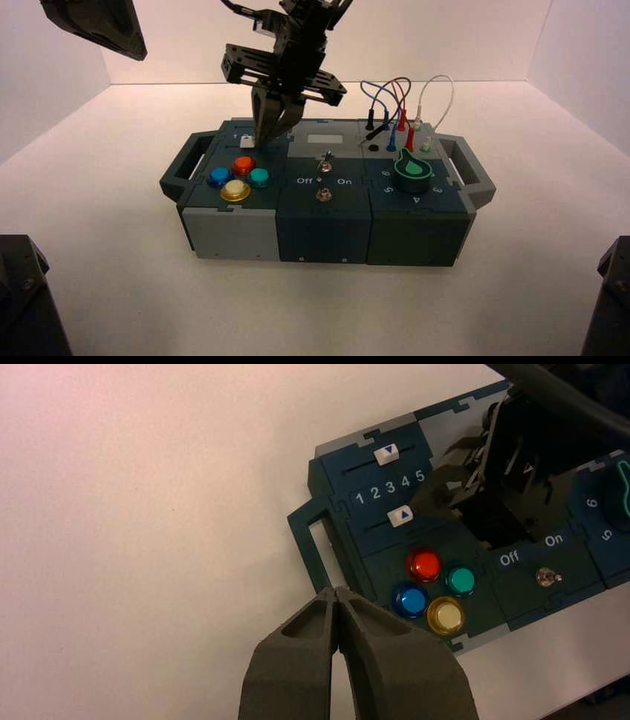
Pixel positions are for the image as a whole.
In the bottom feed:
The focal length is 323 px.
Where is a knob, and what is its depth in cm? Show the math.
Pixel: (400, 516)
Opposite edges: (389, 521), (411, 510)
Size in pixels = √((411 − 389)² + (521 − 510)²) = 25 px
True size ≈ 2.1 cm
Depth = focal length × true size / size in pixels = 323 × 2.1 / 25 = 27.1 cm
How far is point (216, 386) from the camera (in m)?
0.391
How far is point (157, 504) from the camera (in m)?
0.372
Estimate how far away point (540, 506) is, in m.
0.169
